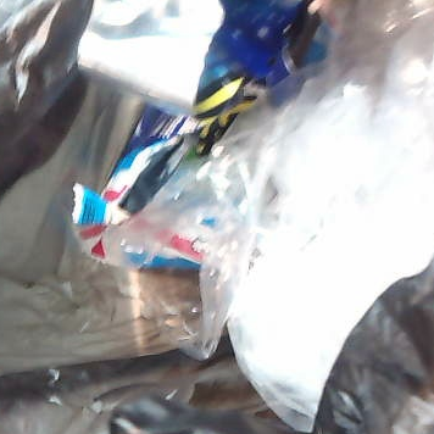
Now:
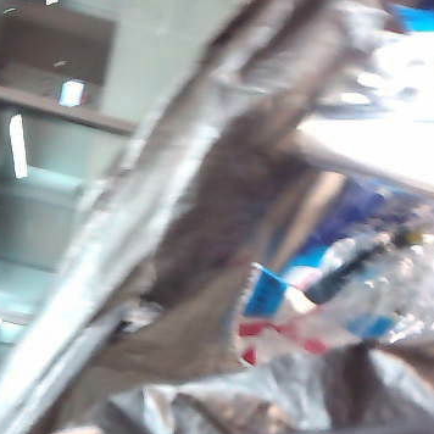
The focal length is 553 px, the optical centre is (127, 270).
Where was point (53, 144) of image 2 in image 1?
out of view
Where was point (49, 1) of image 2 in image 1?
out of view
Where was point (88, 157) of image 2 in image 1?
out of view
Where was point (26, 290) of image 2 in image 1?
out of view
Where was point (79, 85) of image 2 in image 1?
out of view
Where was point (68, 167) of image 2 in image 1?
out of view
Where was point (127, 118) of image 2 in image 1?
hidden
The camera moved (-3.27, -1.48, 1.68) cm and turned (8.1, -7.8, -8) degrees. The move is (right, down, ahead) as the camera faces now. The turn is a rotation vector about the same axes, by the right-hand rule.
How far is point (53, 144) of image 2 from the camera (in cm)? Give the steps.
Match in image 1: out of view, so can't triangulate
Estimated depth ≈ 302.8 cm
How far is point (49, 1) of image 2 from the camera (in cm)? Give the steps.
Match in image 1: out of view, so can't triangulate
Estimated depth ≈ 314.4 cm
